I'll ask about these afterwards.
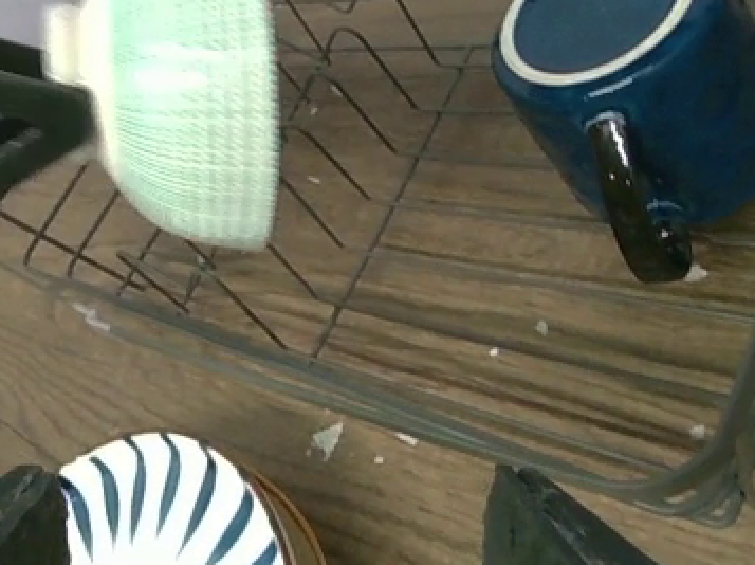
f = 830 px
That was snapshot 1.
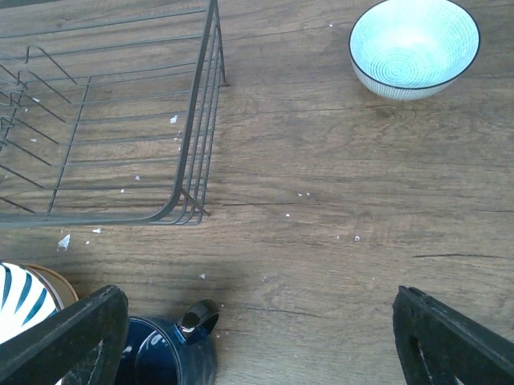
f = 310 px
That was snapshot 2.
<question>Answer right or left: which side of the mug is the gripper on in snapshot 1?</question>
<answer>left</answer>
